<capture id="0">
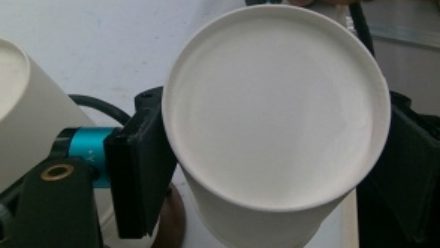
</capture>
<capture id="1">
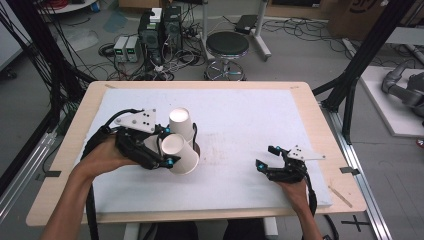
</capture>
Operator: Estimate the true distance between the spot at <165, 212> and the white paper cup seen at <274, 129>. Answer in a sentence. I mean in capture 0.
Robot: The distance from the spot at <165, 212> to the white paper cup seen at <274, 129> is 21.8 centimetres.
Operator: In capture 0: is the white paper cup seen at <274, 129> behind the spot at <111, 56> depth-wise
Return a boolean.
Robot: False
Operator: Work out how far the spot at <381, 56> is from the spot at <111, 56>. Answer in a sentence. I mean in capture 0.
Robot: The straight-line distance between the spot at <381, 56> and the spot at <111, 56> is 112.8 centimetres.
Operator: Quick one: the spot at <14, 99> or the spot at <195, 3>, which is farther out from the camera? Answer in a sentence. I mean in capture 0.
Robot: Comparing the spot at <14, 99> and the spot at <195, 3>, the more distant object is the spot at <195, 3>.
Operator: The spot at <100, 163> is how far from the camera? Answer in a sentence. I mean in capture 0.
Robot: In camera coordinates, the spot at <100, 163> has a depth of 8.3 centimetres.
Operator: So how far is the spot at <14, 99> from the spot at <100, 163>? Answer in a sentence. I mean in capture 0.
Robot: The Euclidean distance from the spot at <14, 99> to the spot at <100, 163> measures 5.5 centimetres.
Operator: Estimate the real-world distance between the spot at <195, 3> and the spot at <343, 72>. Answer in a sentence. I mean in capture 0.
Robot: Measured point to point, the spot at <195, 3> and the spot at <343, 72> are 39.0 centimetres apart.
